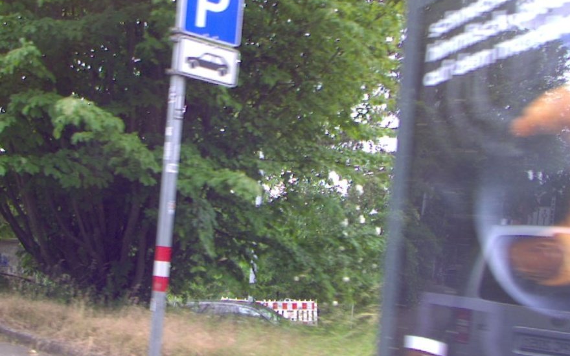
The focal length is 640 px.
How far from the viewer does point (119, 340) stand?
227 inches

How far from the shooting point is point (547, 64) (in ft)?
7.35

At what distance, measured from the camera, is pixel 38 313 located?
6.38m

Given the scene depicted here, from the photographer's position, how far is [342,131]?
39.5 feet

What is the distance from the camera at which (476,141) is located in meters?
2.47

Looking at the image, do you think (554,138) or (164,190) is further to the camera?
(164,190)

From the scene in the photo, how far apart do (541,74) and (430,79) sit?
533 millimetres

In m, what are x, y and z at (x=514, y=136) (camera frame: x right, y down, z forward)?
(0.75, -0.12, 2.31)

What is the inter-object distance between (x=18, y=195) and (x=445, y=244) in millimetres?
8455

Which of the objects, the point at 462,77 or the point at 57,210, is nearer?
the point at 462,77

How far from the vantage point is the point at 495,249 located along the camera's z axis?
2342 mm

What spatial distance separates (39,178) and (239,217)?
2559 millimetres

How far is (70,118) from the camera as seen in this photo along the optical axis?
15.3 feet

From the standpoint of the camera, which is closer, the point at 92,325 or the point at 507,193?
the point at 507,193

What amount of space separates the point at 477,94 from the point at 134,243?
7.26 m

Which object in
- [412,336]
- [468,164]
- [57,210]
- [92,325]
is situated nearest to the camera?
[468,164]

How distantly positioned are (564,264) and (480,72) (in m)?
0.77

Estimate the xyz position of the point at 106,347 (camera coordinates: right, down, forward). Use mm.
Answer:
(-1666, 1520, 5715)

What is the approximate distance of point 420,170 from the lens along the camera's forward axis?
279 centimetres

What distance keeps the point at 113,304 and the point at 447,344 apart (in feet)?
19.8

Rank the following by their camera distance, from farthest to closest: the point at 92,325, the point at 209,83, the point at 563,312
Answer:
1. the point at 92,325
2. the point at 209,83
3. the point at 563,312

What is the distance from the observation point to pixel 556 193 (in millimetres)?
2114

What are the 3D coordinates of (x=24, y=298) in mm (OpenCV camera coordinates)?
(-3263, 1444, 7557)
